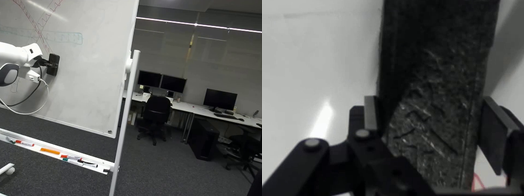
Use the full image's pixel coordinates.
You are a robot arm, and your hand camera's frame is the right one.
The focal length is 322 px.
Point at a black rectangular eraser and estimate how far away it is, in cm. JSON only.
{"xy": [433, 76], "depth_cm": 14.8}
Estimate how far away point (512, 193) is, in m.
0.095
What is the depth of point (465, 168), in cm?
15.7
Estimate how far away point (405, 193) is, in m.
0.088
